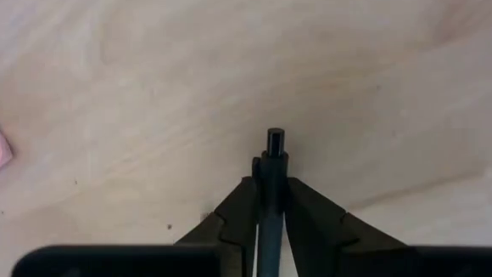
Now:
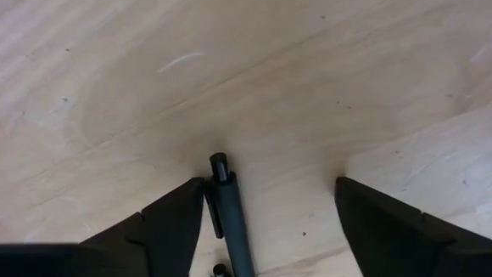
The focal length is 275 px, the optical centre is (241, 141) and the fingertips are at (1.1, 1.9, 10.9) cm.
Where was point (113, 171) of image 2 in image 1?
[120, 92]
